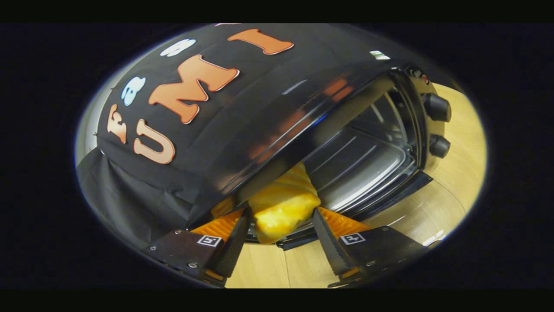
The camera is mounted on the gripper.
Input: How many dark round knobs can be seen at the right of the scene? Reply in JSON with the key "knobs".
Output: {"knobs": 2}
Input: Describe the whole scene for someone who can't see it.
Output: A gripper with two dark jaws and orange inner parts is at the bottom of the view, with a soft-looking yellow item between its fingertips. Behind it is a dark, open appliance with knobs on its right side. Large cut-out letters are stuck on a black surface at the upper left, and pale wood is visible around the edges.
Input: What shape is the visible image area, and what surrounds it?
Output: The picture is a wide, distorted oval, like a fisheye view, surrounded by black.
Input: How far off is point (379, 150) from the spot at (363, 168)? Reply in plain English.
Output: Roughly 40 millimetres in a straight line.
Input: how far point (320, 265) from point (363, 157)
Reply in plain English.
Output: About 221 millimetres, straight-line.
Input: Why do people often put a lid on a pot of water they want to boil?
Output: The lid traps heat and steam, so the water boils sooner.
